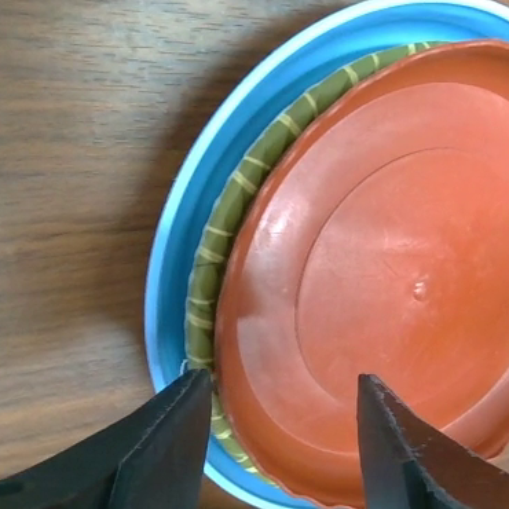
Could you tell me how far to the left or right the light blue plate at pixel (403, 17) is from the fingers? Roughly is fine. 4 cm right.
Determine whether the scalloped red-brown plate at pixel (428, 246) is within 10 cm of the end-effector fingertips. (Y/N) Y.
What is the distance between the camera and the light blue plate at pixel (403, 17)? Roughly is fine. 16 cm.
